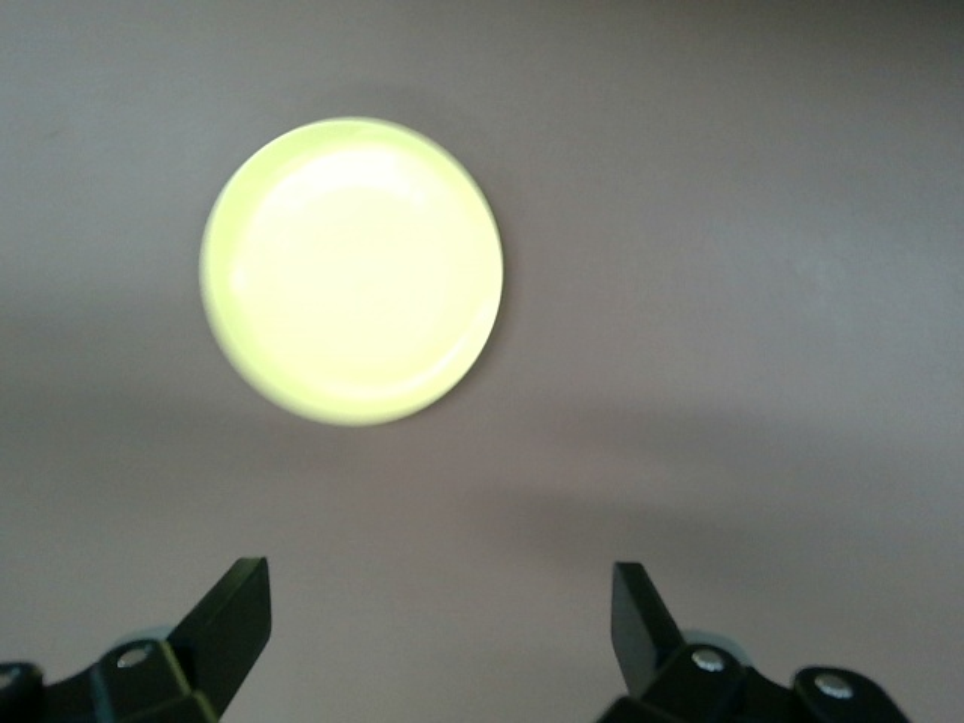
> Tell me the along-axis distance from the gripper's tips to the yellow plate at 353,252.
About 21.9 cm.
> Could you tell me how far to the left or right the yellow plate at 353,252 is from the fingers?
Probably 7.1 cm left.
